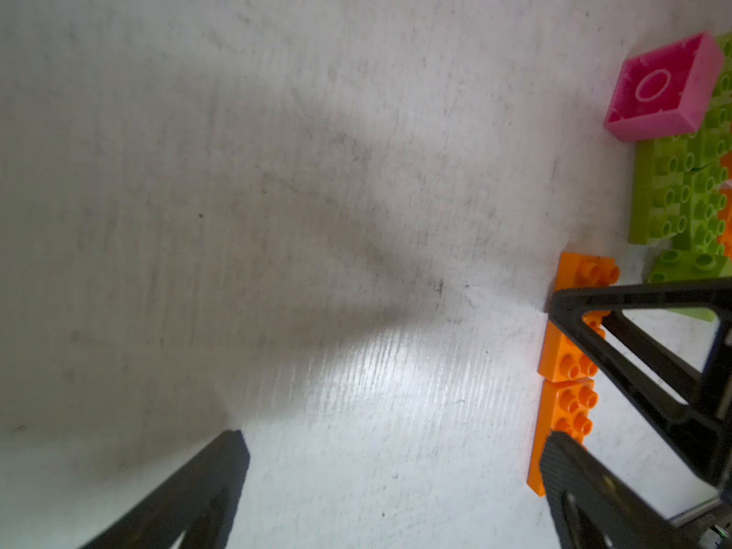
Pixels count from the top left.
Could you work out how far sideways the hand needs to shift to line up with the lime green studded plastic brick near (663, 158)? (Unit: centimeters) 14.1cm to the right
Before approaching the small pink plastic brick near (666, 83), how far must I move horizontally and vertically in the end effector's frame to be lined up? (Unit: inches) 4.7in to the right, then 3.8in up
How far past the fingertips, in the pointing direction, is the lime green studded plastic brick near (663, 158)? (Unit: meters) about 0.107m
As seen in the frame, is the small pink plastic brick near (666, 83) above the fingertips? yep
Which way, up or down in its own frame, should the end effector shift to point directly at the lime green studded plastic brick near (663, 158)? up
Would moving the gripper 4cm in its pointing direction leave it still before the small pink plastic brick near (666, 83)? yep
